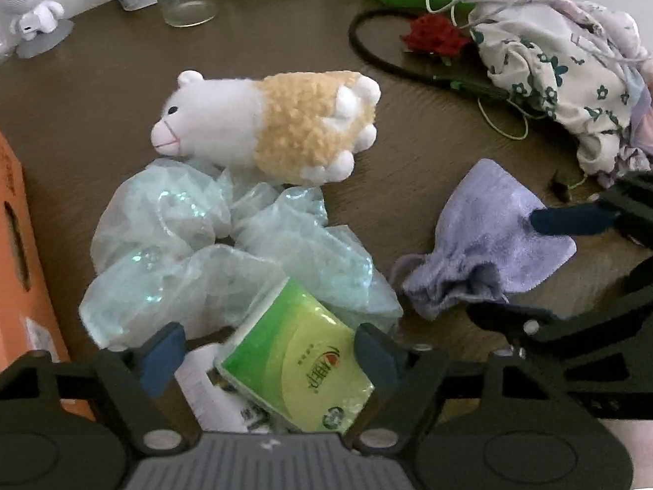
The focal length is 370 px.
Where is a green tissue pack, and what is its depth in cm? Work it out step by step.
Position in the image: (298, 374)
Edge pixels: (266, 411), (341, 320)
Size in pixels = sqrt((341 - 266)^2 + (411 - 320)^2) = 118 px
True size ≈ 5.0 cm
Depth = focal length * true size / size in pixels = 370 * 5.0 / 118 = 15.7 cm
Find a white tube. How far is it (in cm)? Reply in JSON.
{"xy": [204, 386], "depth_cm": 14.9}
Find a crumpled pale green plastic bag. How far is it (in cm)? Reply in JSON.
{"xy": [215, 254], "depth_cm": 15.7}
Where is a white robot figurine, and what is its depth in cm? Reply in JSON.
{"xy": [29, 1], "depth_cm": 28.5}
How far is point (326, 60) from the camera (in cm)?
29.4
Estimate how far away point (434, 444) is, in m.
0.054
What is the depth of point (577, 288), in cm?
19.1
